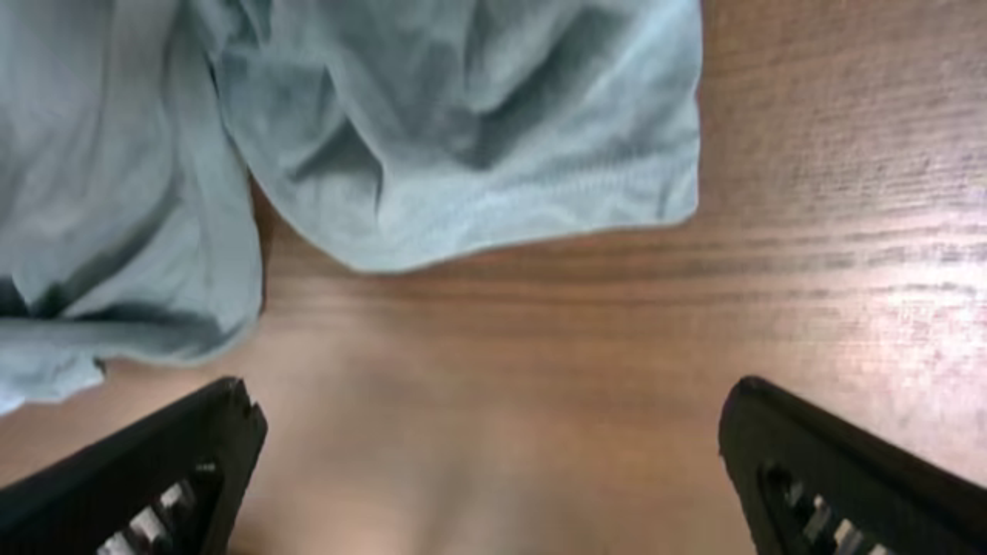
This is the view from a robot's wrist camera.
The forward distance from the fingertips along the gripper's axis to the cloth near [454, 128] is 62 millimeters.
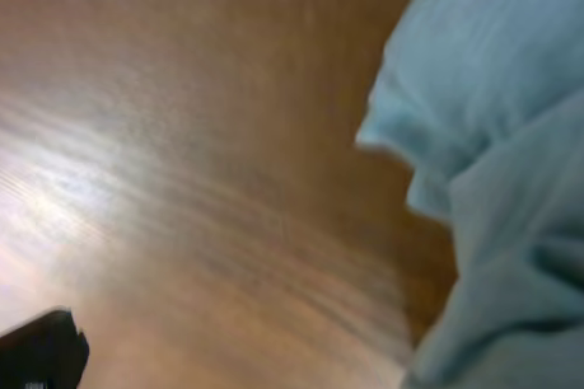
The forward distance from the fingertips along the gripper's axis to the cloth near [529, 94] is 48 millimeters.
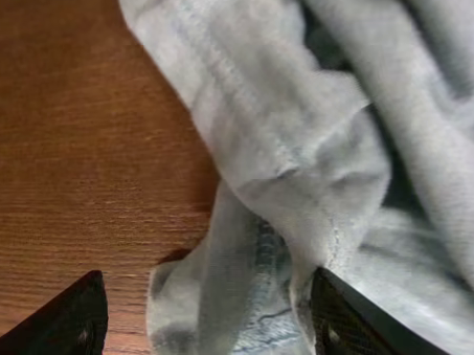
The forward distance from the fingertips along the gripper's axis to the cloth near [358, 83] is 24 millimeters.
